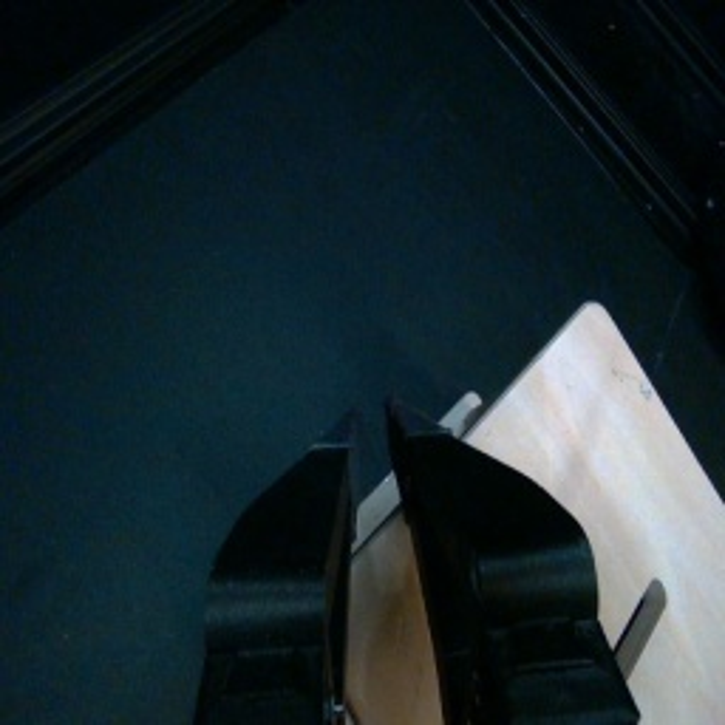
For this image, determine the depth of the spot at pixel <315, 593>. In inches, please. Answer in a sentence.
Looking through the camera, the spot at pixel <315, 593> is about 2.8 inches away.

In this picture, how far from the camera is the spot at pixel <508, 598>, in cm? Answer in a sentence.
The spot at pixel <508, 598> appears at a camera distance of 7.1 centimetres.

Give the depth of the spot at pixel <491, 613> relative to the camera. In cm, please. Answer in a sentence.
The spot at pixel <491, 613> appears at a camera distance of 7.1 centimetres.

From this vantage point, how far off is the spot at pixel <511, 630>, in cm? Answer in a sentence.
The distance from the camera to the spot at pixel <511, 630> is 7.1 centimetres.

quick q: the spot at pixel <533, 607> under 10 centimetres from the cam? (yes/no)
yes

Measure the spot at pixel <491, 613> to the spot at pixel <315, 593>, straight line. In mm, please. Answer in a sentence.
A string stretched from the spot at pixel <491, 613> to the spot at pixel <315, 593> would measure 28 millimetres.

